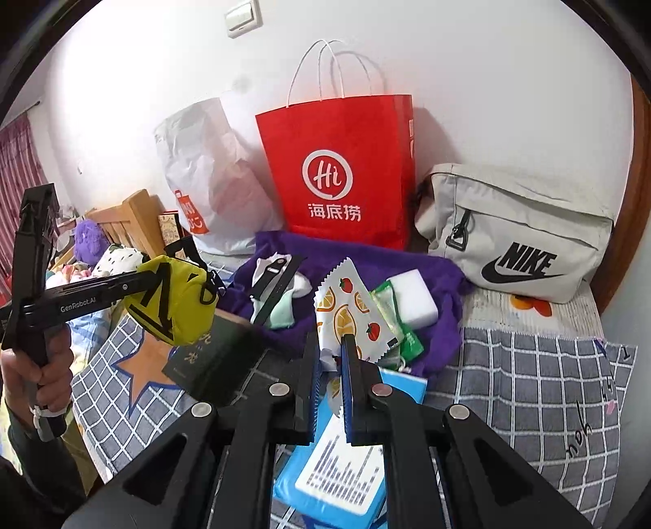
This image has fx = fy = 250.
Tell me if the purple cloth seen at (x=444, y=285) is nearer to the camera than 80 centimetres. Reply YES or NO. YES
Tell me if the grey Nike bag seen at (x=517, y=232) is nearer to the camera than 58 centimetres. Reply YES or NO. YES
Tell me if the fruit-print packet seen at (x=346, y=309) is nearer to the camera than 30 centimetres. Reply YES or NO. YES
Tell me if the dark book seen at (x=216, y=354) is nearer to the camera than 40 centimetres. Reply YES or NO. YES
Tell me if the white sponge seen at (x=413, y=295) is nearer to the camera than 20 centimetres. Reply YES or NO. NO
